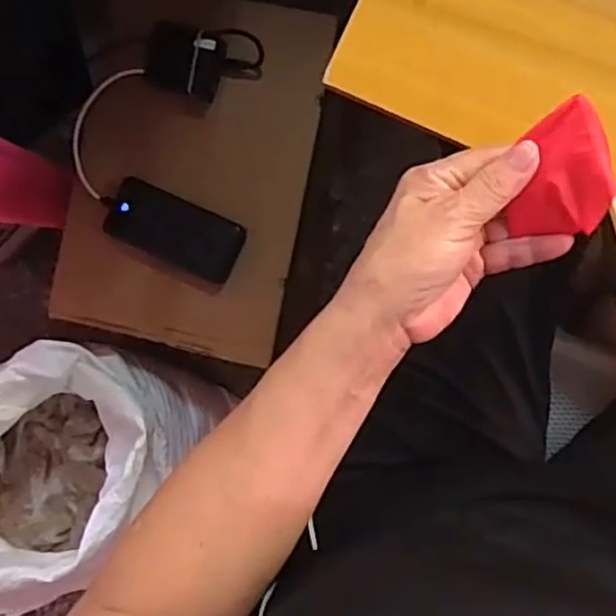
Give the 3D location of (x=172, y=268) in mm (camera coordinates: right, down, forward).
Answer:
(-153, -48, 794)

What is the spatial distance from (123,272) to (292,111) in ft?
0.89

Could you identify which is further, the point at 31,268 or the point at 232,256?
the point at 31,268

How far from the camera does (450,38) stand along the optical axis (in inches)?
16.83

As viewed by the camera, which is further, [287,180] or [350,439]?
[287,180]

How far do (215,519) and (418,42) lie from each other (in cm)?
31.5

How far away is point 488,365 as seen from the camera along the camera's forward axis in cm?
46.9

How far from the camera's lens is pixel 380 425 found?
1.416ft

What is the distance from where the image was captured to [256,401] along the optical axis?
35.9 cm

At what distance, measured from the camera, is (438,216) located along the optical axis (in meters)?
0.33

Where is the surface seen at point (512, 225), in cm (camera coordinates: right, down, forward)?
(11.3, -4.6, 35.7)

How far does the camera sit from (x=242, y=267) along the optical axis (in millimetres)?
789

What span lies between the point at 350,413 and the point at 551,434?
263mm

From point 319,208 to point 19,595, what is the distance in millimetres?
532

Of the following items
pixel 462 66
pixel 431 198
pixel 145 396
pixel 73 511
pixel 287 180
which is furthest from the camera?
pixel 73 511

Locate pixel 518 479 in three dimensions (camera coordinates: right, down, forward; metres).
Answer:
(0.149, 0.119, 0.464)

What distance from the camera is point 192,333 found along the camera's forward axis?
31.22 inches

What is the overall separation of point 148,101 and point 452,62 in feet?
1.49

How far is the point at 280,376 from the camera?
0.35 meters

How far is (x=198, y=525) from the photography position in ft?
1.15

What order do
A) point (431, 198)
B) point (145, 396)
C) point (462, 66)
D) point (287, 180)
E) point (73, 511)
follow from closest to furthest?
point (431, 198) → point (462, 66) → point (287, 180) → point (145, 396) → point (73, 511)

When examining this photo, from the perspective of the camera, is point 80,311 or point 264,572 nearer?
point 264,572

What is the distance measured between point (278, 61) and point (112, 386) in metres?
0.41
